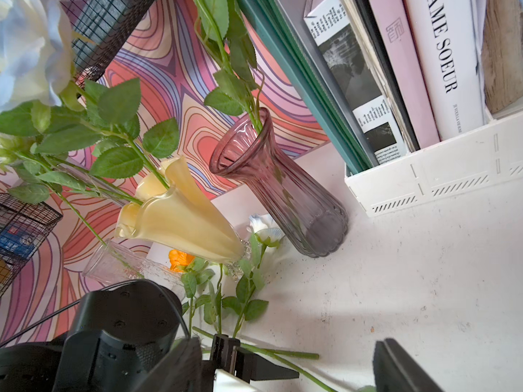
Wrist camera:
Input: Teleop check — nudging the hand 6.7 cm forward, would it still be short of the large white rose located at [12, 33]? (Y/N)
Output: Y.
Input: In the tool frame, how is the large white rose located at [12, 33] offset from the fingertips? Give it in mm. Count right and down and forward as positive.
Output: -155, -112, 97
